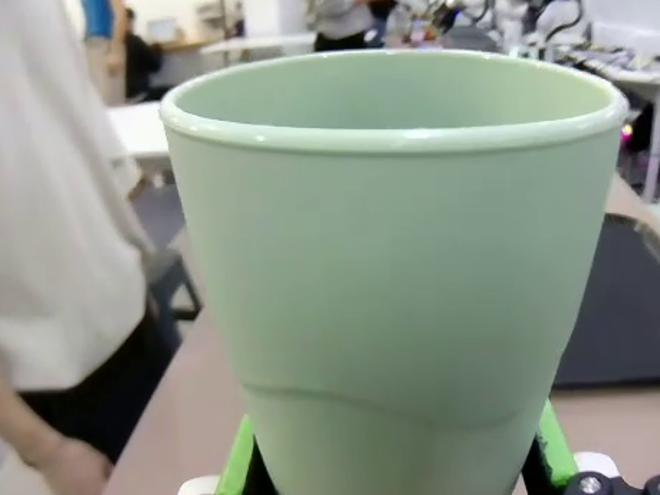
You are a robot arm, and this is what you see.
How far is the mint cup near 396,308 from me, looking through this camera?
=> 0.07 m, roughly.
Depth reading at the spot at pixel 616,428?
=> The spot at pixel 616,428 sits about 0.36 m away.
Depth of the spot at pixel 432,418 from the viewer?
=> 0.08 m from the camera.
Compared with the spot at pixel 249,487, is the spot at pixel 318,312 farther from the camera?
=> No
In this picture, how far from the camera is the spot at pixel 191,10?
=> Looks like 4.24 m.
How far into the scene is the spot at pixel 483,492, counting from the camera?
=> 0.10 m or so.
